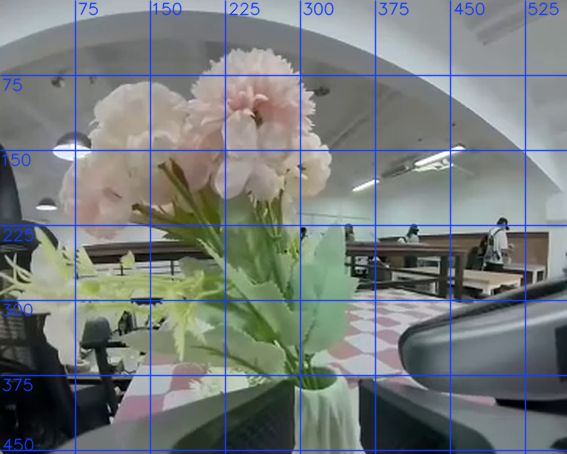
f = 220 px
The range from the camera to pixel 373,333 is 0.5 m.
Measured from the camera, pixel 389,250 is 1.1 m away.
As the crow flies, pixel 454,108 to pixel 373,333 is 2.0 m.
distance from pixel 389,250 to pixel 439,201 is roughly 4.9 m
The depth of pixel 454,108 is 1.5 m.
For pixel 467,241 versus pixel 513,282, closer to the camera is pixel 513,282.
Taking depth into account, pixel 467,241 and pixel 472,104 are 3.8 m apart.
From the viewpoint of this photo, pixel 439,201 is 4.8 m away.
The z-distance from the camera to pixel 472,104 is 1.5 m.
